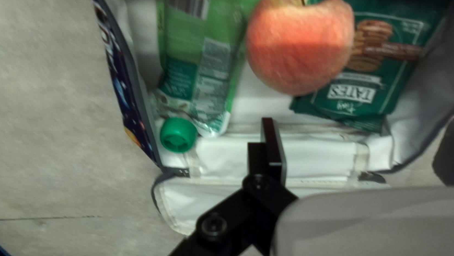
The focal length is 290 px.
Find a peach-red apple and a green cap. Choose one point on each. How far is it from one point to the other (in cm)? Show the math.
Peach-red apple: pixel (300, 45), depth ≈ 17.5 cm
Green cap: pixel (178, 134), depth ≈ 24.3 cm
Offset across the image ≈ 10.0 cm
Depth offset = 24.3 - 17.5 = 6.8 cm
Straight-line distance = √(offset across the image² + depth offset²) = √(10.0² + 6.8²) = 12.1 cm
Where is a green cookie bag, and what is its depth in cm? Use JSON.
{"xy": [374, 78], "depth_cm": 23.7}
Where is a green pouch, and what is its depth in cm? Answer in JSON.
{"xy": [198, 66], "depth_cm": 23.3}
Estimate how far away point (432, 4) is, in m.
0.196
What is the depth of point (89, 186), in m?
0.397
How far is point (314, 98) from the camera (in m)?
0.255
